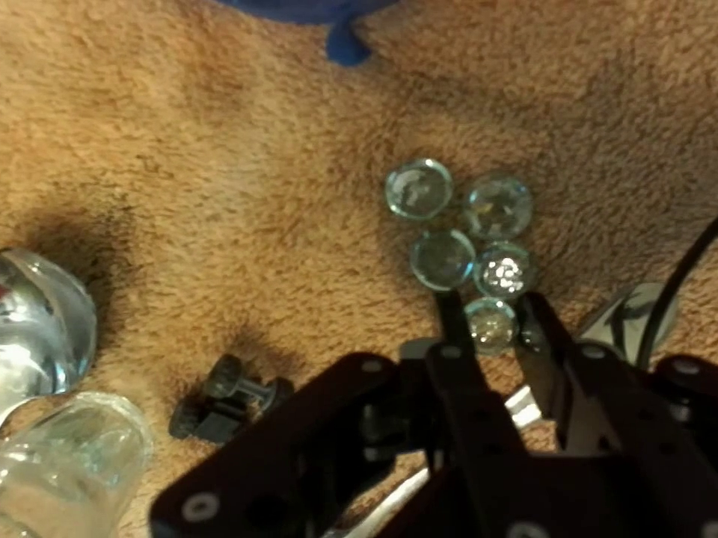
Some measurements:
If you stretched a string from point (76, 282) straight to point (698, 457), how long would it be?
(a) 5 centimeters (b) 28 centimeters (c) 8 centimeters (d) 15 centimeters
d
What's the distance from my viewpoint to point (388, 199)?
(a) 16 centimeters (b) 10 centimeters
a
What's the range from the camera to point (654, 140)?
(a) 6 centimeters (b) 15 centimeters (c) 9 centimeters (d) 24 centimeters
b
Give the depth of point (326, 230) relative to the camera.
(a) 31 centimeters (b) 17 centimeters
b
